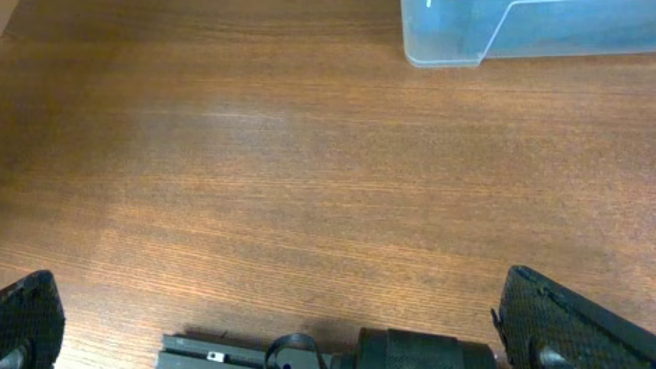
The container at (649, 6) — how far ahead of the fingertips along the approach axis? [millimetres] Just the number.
290

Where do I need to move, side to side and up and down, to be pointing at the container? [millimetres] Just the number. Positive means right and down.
(+285, -6)

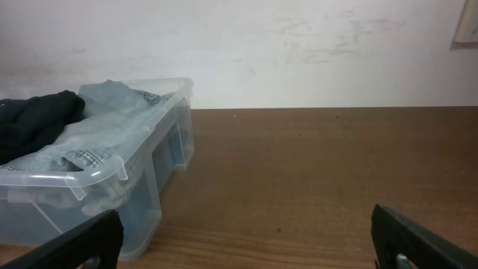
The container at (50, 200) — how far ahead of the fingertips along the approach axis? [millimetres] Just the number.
101

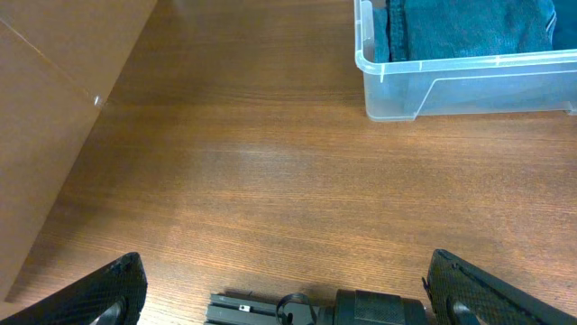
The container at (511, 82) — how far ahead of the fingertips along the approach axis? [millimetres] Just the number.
291

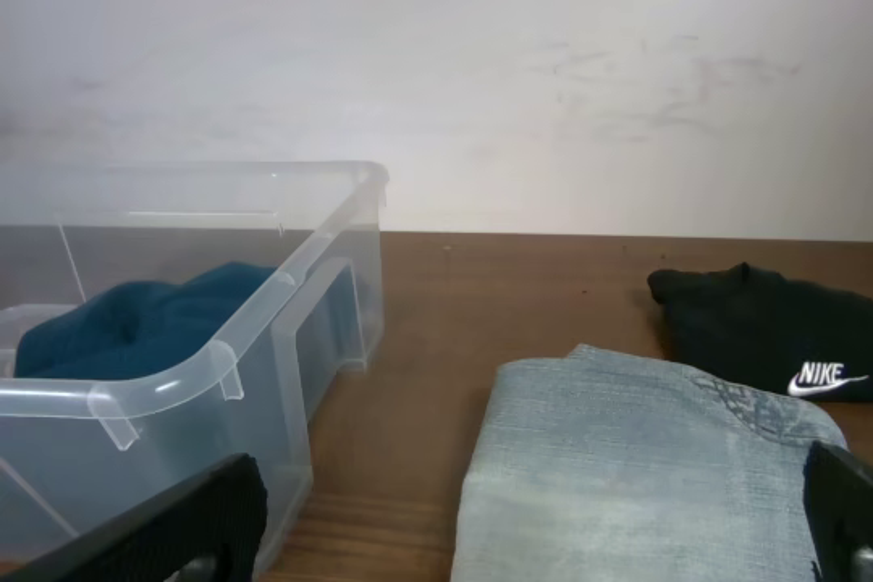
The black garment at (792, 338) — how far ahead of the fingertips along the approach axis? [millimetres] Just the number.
263

